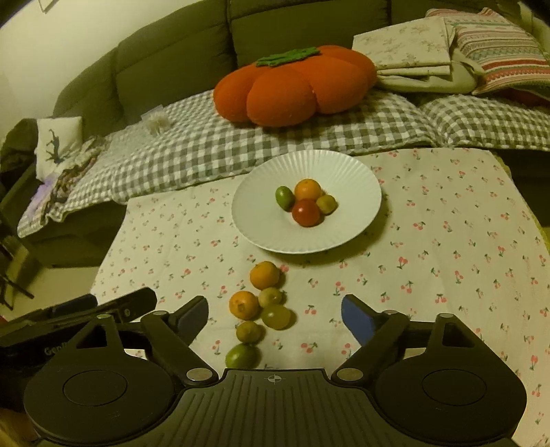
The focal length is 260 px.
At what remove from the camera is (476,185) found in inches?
12.55

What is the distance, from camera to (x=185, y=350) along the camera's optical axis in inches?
2.64

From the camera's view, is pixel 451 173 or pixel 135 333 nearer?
pixel 135 333

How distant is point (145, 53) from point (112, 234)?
78.0 cm

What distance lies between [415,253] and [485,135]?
1.117 ft

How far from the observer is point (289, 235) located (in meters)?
0.34

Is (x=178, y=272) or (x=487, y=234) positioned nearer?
(x=487, y=234)

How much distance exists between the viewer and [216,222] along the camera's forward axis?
1.395 feet

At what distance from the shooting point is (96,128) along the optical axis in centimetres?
93.9

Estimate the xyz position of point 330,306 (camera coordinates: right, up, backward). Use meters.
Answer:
(0.062, -0.078, -0.281)

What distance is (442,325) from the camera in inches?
2.86

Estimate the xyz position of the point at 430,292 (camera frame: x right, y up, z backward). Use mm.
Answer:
(178, -62, -253)

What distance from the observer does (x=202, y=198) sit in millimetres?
484

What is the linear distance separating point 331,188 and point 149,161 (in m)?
0.42

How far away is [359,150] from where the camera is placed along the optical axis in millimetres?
420

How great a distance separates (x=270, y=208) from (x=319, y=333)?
0.655ft

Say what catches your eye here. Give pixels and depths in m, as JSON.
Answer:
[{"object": "green fruit", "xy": [285, 197], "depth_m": 0.373}, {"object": "white plate", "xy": [261, 213], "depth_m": 0.375}, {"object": "lime", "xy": [241, 356], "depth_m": 0.248}, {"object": "cherry-print tablecloth", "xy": [447, 240], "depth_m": 0.285}, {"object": "red fruit", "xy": [305, 212], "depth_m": 0.345}]

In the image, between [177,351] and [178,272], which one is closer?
[177,351]
